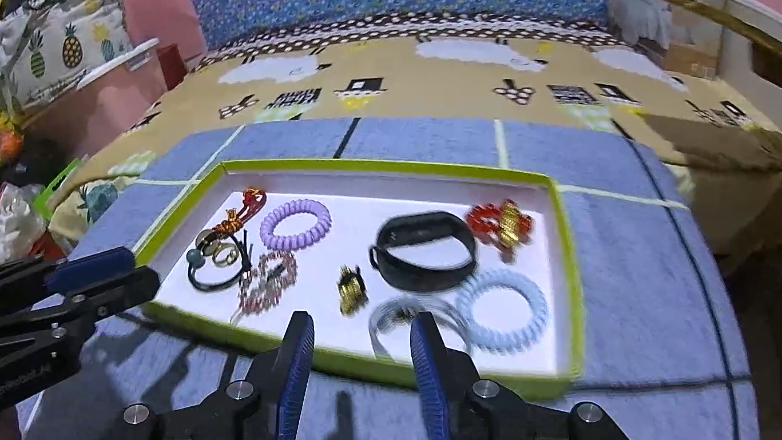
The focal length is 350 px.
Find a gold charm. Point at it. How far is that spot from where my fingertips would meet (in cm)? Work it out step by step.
Where the fingertips would meet: at (362, 331), depth ~ 12.9 cm
Gold charm: at (350, 285), depth ~ 20.1 cm
Forward = object depth - fingertip depth = 20.1 - 12.9 = 7.2 cm
Right of the fingertips ~ -0.6 cm
Down from the fingertips ~ -0.7 cm
Straight-line distance = sqrt(forward**2 + right**2 + down**2) = sqrt(7.2**2 + (-0.6)**2 + (-0.7)**2) = 7.3 cm
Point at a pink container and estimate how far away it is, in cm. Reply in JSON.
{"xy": [112, 97], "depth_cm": 80.1}
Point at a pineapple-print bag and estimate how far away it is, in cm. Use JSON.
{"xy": [90, 30], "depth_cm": 67.3}
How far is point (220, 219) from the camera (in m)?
0.290
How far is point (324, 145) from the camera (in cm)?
35.3
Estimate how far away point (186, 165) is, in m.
0.380
